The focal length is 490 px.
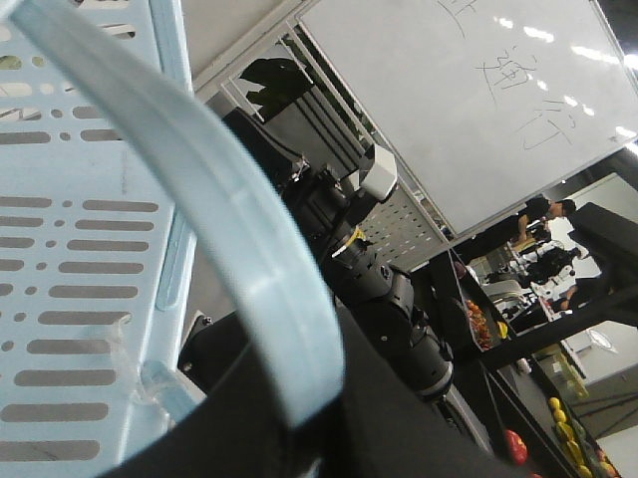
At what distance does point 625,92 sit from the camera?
1.65 metres

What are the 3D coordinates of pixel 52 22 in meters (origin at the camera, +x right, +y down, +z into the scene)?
(-0.047, -0.037, 0.092)

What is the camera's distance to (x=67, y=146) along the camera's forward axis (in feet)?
0.99

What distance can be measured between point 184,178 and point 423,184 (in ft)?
6.55

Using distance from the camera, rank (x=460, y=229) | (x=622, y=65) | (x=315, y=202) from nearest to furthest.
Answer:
(x=315, y=202)
(x=622, y=65)
(x=460, y=229)

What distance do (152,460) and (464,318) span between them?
1847 millimetres

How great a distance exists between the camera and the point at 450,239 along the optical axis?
6.952 feet

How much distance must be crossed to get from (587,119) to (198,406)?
2.07 m

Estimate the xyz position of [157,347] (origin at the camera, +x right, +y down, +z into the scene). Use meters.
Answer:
(-0.073, 0.062, 0.241)

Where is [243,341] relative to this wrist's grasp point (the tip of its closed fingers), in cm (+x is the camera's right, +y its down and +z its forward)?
(-5.9, 8.2, 33.3)

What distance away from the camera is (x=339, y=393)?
8.1 cm

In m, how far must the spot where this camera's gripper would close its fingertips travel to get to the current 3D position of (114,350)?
0.15

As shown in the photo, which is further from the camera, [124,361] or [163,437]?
[124,361]

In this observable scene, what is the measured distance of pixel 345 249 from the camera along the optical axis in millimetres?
428

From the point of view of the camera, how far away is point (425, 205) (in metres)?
2.05

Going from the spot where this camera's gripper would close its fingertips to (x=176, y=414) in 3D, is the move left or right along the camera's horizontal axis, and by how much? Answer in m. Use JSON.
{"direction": "left", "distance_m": 0.058}

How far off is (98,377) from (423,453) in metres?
0.20

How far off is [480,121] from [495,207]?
1.226 feet

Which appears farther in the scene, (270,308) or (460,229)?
(460,229)

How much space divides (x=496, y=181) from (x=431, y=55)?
1.882 feet

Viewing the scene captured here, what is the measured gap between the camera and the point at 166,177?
7.6 centimetres

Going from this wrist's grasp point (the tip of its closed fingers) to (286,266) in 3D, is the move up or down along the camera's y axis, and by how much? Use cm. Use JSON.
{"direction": "up", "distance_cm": 2.3}

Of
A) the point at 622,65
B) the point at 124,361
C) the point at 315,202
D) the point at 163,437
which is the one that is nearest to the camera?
the point at 163,437

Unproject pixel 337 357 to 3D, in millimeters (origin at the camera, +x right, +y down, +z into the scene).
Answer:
(5, 25, 89)

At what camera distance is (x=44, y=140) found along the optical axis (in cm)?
29.7

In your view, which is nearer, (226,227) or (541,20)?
(226,227)

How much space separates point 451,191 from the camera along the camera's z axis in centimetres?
201.1
